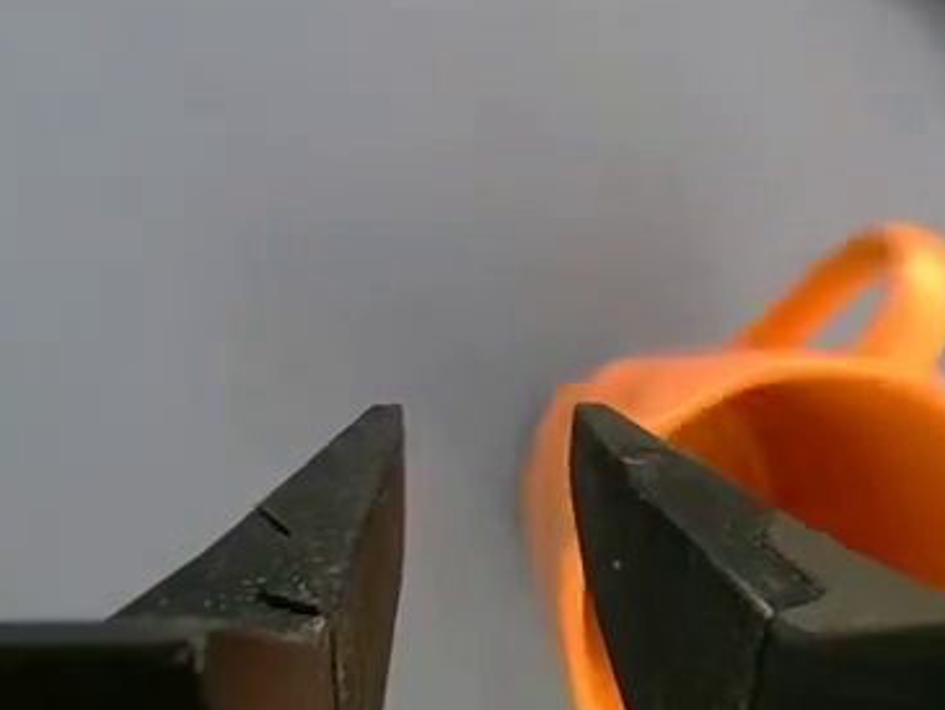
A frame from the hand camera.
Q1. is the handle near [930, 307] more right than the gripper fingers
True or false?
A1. true

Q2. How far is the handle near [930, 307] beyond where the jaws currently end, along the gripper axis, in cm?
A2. Around 6.6 centimeters to go.

